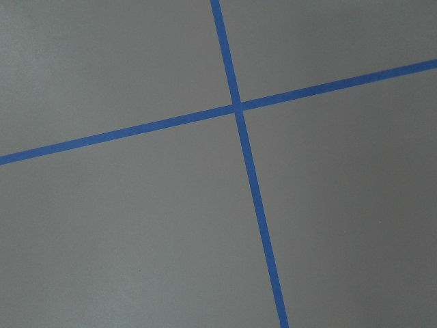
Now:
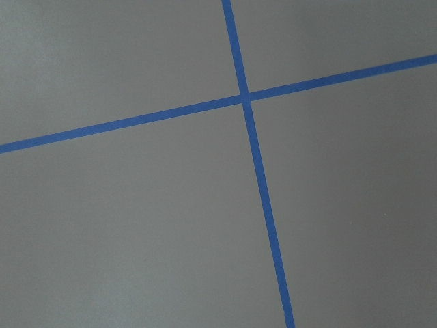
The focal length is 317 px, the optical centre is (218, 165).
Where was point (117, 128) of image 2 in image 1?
[110, 139]
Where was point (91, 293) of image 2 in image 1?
[87, 304]
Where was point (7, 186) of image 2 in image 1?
[2, 198]
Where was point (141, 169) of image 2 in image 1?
[134, 181]
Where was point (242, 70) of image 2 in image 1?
[234, 79]
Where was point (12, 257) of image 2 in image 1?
[9, 268]
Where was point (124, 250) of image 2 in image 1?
[119, 261]
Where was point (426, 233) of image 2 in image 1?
[422, 241]
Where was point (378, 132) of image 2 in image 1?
[373, 141]
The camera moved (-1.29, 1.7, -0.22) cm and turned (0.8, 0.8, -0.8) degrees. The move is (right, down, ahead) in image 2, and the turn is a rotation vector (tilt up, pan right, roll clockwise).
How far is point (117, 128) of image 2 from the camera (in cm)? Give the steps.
In image 1: (110, 139)
Lens distortion: small
With the camera's turn undone = (110, 139) rotated by (-0.8, -0.8, 0.8) degrees = (106, 142)
Disparity in y = 142 - 128 = 14 px
Pixels from centre = 142 - 165 = -23 px
Depth = (focal length × move down - pixels from centre × move ahead) / disparity = (317 × 1.7 - (-23) × (-0.22)) / 14 = (538.9 - 5.06) / 14 = 533.84 / 14 = 38.1 cm
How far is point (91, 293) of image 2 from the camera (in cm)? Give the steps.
In image 1: (87, 304)
Lens distortion: small
With the camera's turn undone = (87, 304) rotated by (-0.8, -0.8, 0.8) degrees = (79, 308)
Disparity in y = 308 - 293 = 15 px
Pixels from centre = 308 - 165 = 143 px
Depth = (focal length × move down - pixels from centre × move ahead) / disparity = (317 × 1.7 - 143 × (-0.22)) / 15 = (538.9 - (-31.46)) / 15 = 570.36 / 15 = 38.0 cm
